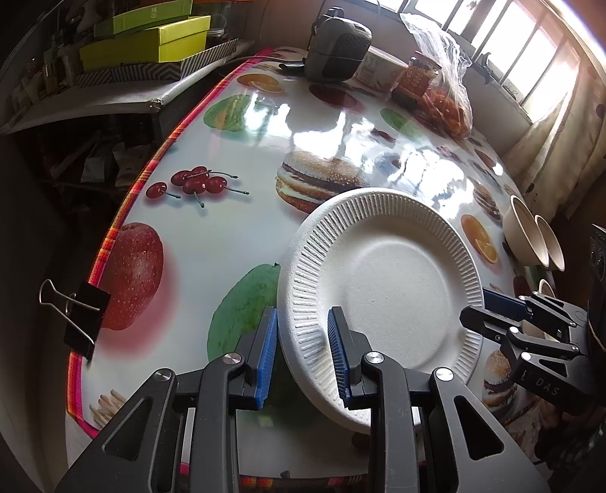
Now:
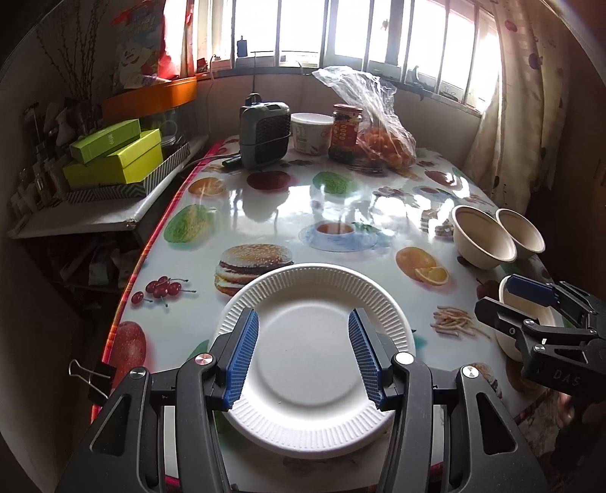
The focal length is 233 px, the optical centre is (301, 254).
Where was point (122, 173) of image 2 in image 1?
[157, 50]
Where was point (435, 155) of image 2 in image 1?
[482, 138]
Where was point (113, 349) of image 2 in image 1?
[108, 264]
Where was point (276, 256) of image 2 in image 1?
[352, 176]
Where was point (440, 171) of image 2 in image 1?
[487, 155]
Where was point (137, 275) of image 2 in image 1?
[158, 162]
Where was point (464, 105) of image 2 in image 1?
[520, 106]
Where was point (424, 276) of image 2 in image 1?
[481, 249]
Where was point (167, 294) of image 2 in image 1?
[205, 190]
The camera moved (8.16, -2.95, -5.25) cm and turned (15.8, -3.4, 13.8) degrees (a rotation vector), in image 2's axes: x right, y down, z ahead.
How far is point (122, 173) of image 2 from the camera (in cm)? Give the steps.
In image 1: (157, 50)
Lens distortion: too large to triangulate
Estimated depth ≈ 34.1 cm
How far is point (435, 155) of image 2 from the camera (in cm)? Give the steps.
In image 1: (482, 138)
Lens distortion: too large to triangulate
Estimated depth ≈ 61.7 cm
